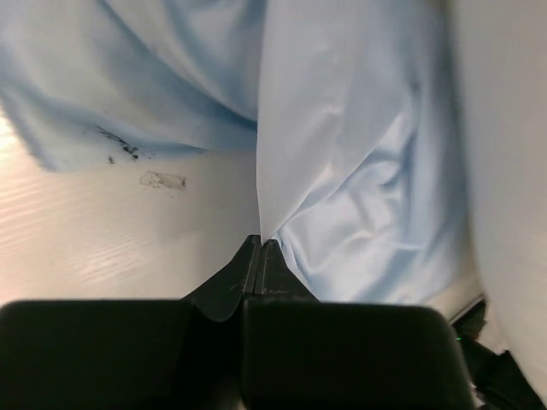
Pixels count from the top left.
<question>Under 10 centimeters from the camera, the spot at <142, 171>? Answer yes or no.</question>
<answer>no</answer>
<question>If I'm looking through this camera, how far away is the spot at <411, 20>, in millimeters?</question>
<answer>271 millimeters</answer>
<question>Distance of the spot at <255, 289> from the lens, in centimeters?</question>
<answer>8.9 centimeters</answer>
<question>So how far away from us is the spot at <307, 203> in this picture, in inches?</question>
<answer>10.1 inches</answer>
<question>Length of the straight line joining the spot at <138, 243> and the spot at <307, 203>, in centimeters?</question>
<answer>12.4 centimeters</answer>
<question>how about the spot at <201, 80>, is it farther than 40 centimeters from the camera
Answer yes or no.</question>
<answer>no</answer>
